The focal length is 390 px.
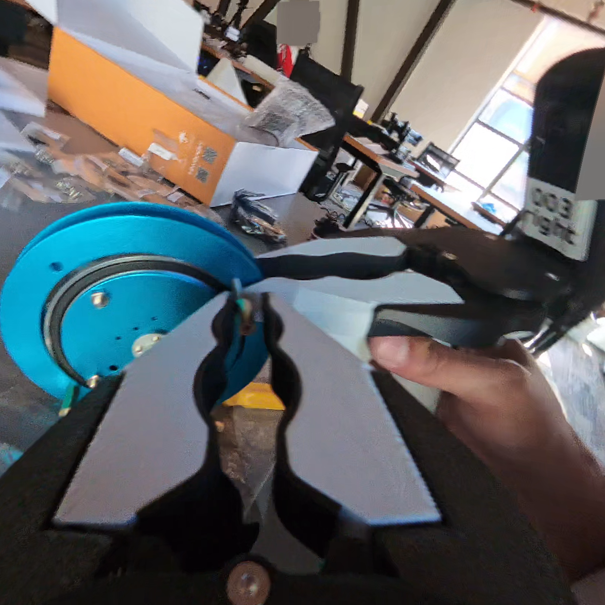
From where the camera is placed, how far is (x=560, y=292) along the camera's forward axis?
0.18 m

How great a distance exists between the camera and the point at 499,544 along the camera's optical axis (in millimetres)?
62

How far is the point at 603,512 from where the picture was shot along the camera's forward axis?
0.756 ft

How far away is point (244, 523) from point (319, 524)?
0.480 ft

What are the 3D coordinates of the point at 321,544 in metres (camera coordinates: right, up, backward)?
(0.003, -0.046, -0.071)

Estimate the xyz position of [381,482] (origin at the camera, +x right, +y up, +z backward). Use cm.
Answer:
(1.3, -3.2, -6.9)

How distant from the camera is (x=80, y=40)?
20.96 inches

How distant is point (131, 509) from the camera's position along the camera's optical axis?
0.06 m

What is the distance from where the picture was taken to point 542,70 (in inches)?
215.61

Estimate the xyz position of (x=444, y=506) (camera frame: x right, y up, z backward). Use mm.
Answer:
(23, -34, -67)

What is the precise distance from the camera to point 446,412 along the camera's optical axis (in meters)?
0.23

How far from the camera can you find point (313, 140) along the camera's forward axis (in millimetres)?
2367

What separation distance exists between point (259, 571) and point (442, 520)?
0.03 metres

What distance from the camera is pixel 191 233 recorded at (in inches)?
5.86
